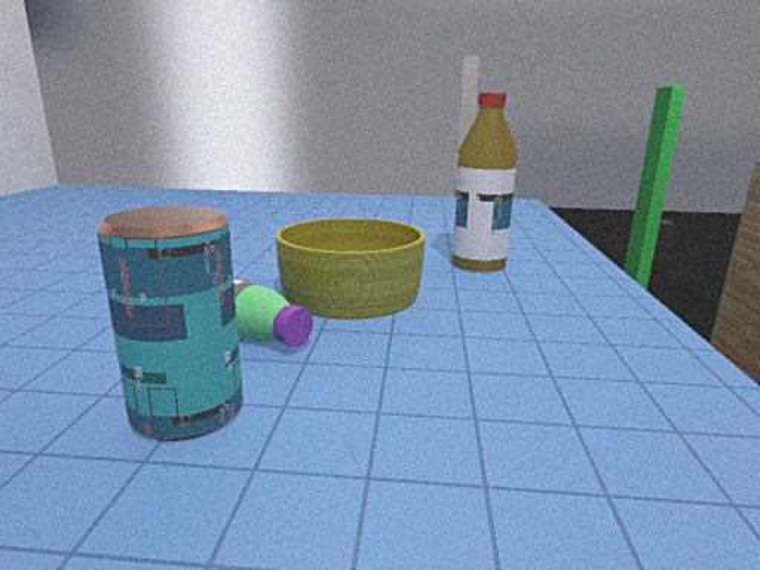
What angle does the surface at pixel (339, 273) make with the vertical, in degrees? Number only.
2
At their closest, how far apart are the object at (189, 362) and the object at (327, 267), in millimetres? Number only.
126
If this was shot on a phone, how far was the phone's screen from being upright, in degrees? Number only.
19
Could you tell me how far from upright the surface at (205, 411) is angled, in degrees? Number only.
0
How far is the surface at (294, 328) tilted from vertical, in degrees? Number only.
0
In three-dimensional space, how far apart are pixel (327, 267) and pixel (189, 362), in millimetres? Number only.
182
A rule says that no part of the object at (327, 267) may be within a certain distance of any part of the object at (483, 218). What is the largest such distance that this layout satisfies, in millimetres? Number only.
81
